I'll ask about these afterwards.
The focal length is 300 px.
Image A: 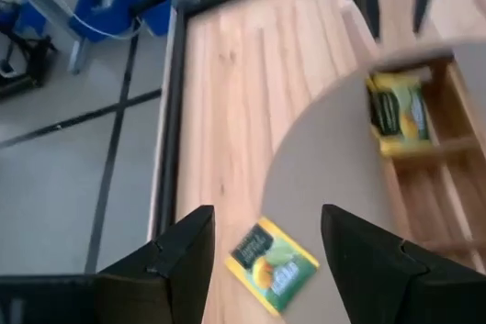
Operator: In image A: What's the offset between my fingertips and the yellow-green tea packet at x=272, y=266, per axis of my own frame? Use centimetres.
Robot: The fingertips need to go 1.8 centimeters to the right, 13.6 centimeters down and 14.6 centimeters forward.
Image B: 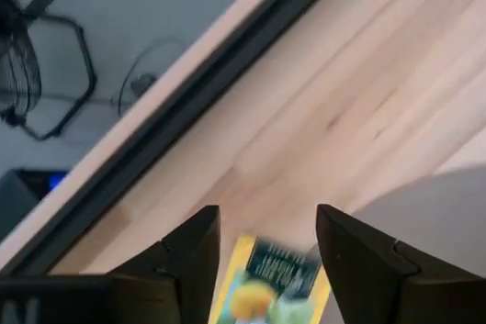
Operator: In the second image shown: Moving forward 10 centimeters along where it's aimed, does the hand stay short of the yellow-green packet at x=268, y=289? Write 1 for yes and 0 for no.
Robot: 0
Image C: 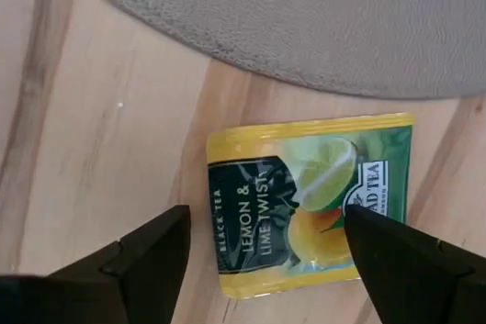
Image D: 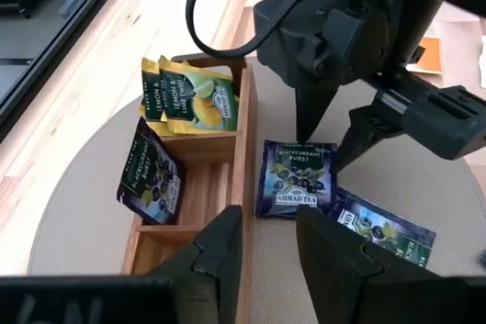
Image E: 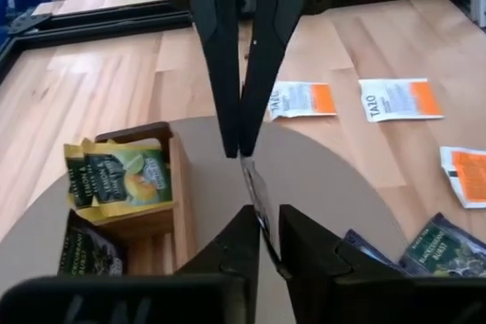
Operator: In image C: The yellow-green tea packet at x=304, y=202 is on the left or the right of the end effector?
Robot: That's right.
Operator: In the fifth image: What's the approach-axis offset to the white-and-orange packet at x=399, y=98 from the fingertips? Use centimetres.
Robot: The white-and-orange packet at x=399, y=98: 26.2 centimeters.
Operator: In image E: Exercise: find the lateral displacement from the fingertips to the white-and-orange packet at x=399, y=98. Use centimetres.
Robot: About 17.4 centimeters to the right, I think.
